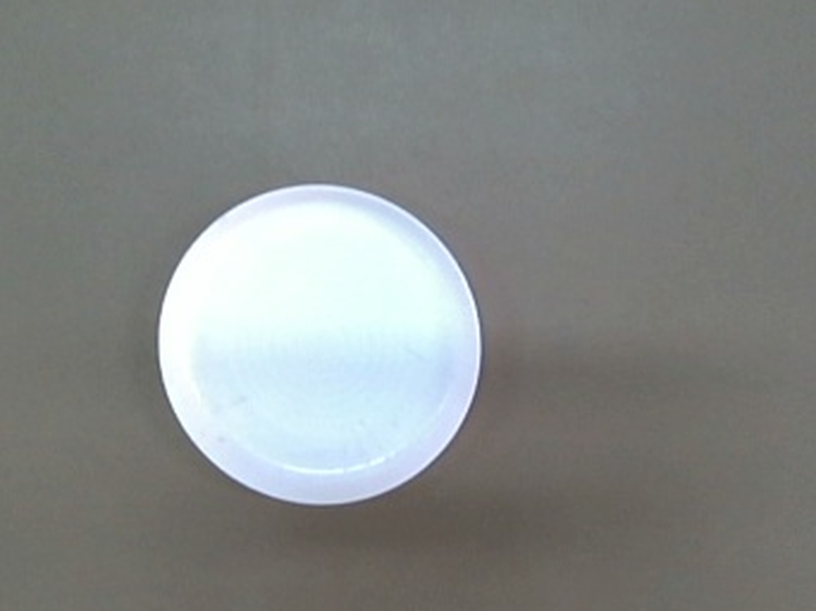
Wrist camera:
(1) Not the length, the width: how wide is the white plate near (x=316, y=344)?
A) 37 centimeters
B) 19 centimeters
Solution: B
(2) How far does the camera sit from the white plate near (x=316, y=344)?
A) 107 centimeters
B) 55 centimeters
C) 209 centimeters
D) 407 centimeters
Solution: B
